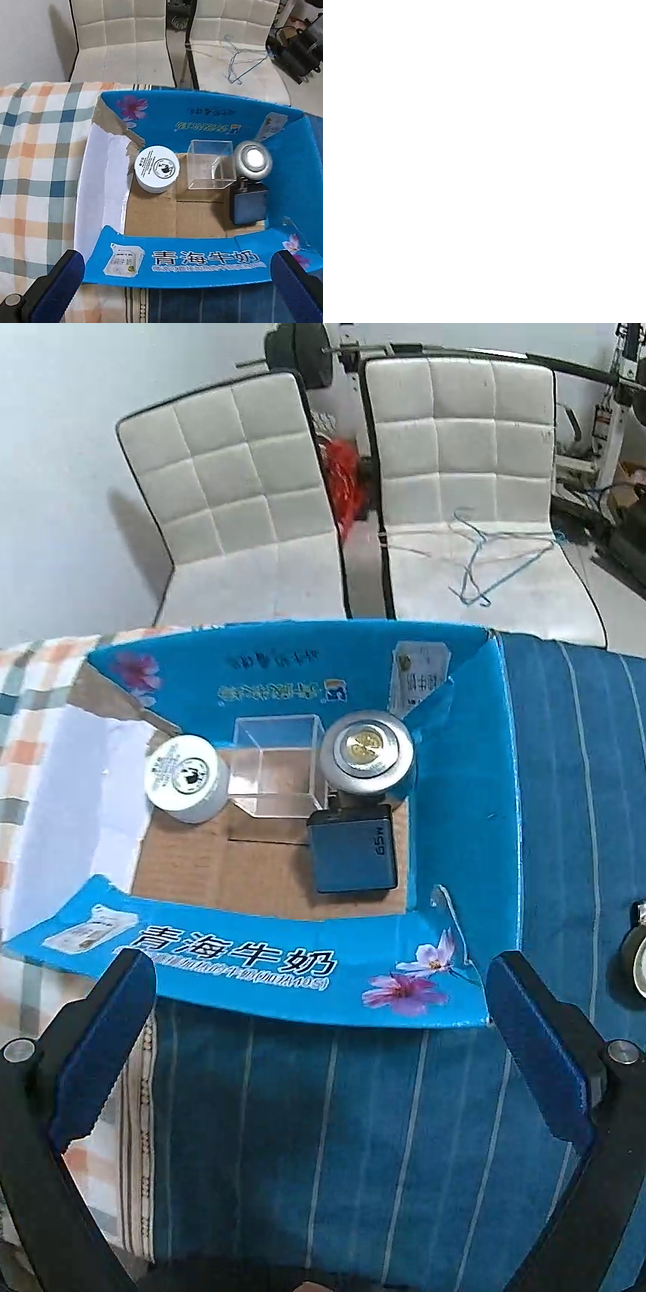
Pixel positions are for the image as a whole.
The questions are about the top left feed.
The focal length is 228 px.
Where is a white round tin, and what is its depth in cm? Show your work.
Position in the image: (157, 168)
Opposite edges: (139, 185), (172, 151)
Apparent size = sqrt((172 - 139)**2 + (185 - 151)**2) = 47 px
Real size ~ 7.2 cm
Distance from the camera = focal length * real size / apparent size = 228 * 7.2 / 47 = 34.9 cm
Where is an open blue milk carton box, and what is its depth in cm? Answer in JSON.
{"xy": [201, 263], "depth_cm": 28.6}
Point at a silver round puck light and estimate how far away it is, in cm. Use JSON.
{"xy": [253, 160], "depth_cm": 34.3}
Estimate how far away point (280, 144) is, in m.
0.36
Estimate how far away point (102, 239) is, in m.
0.30
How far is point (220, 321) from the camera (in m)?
0.33
